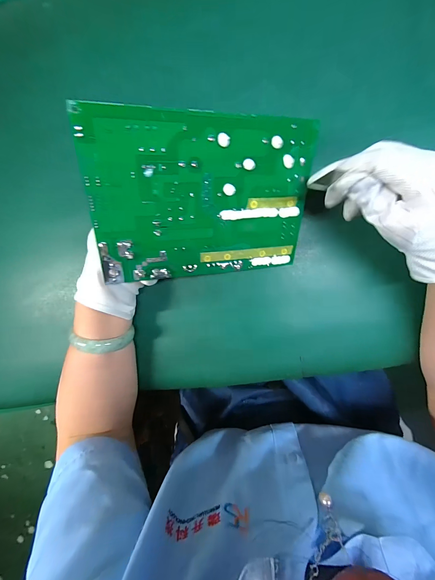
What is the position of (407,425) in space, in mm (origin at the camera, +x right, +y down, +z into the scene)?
(336, 241, 451)

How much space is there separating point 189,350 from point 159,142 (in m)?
0.24

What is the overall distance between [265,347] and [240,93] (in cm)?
30.5

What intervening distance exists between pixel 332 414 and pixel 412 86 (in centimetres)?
40.0

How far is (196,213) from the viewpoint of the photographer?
0.23m

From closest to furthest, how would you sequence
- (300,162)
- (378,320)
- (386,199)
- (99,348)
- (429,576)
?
(429,576) < (386,199) < (300,162) < (99,348) < (378,320)

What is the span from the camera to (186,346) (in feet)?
1.09

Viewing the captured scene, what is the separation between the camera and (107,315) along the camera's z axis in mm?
270

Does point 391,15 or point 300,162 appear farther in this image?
point 391,15

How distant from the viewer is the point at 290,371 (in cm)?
32.0

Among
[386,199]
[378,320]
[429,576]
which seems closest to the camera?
[429,576]

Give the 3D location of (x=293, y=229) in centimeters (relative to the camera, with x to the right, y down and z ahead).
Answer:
(7.9, -6.4, 26.7)

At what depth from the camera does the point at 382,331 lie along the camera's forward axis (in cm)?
30.8

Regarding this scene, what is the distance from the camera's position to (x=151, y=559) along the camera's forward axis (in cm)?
18.2

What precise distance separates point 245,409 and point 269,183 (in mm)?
338

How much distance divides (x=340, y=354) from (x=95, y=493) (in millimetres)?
303

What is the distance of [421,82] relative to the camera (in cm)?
26.5

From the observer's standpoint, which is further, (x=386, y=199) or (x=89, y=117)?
(x=386, y=199)

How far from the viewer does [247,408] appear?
16.09 inches

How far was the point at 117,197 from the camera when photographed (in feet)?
0.67

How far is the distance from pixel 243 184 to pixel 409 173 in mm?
125

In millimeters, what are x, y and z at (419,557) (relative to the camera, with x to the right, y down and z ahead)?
(120, 160, 152)
